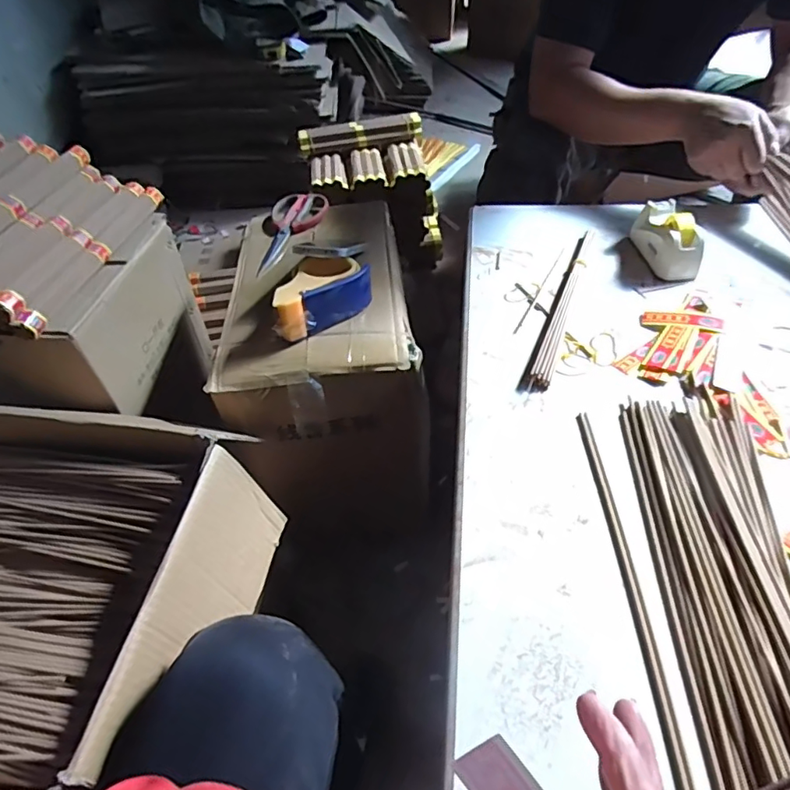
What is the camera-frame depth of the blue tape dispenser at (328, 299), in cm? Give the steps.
Opposite edges: (272, 299), (371, 299)
Real size parallel to the image plane ≈ 13.7 cm
Size in the image = 371 - 272 = 99 px
Focal length ≈ 540 px
Distance = focal length · real size / size in the image = 540 · 13.7 / 99 = 74.7 cm
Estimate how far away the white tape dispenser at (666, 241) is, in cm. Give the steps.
Opposite edges: (671, 199), (670, 283)
Real size parallel to the image plane ≈ 11.2 cm
Size in the image = √((671 - 670)² + (283 - 199)²) = 84 px
Distance = focal length · real size / size in the image = 540 · 11.2 / 84 = 72.0 cm
